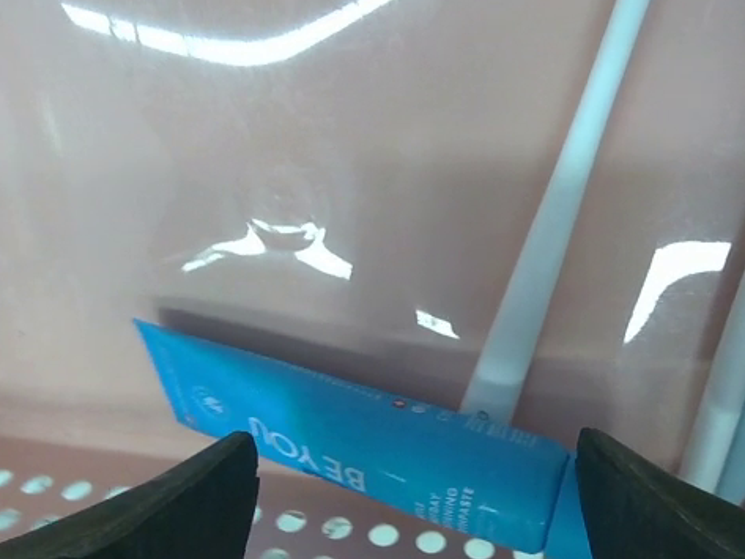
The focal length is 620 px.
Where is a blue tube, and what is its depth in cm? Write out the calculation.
Pixel: (479, 477)
Opposite edges: (347, 488), (378, 390)
Size in the image = sqrt((378 - 347)**2 + (488 - 390)**2) = 103 px
Real size ~ 2.7 cm
Distance from the camera = focal length * real size / size in the image = 620 * 2.7 / 103 = 16.3 cm
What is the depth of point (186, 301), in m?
0.183
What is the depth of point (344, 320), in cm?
17.7
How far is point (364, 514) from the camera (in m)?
0.193
